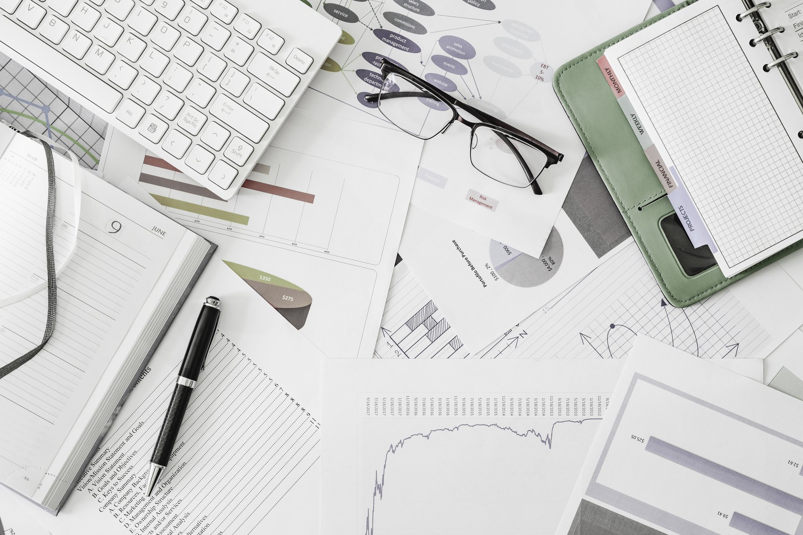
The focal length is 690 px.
Operator: How wide must the gripper open to fit around the black ballpoint pen? (in inches) Leave out the unit.
Robot: 0.4
Operator: How long is the black ballpoint pen in actual size? (in inches) Leave out the unit.
Robot: 5.4
